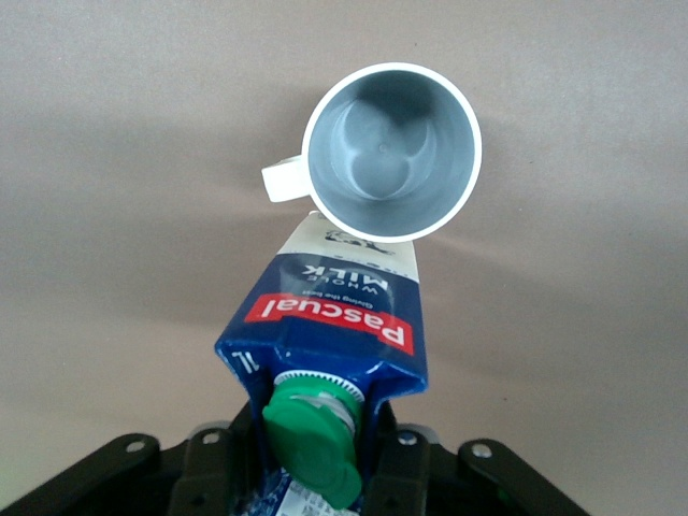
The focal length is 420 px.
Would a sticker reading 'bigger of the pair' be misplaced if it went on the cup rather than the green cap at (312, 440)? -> no
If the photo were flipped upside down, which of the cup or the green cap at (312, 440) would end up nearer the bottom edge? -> the cup
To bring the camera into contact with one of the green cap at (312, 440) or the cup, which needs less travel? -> the green cap
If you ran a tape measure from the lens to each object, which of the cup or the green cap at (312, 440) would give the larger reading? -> the cup
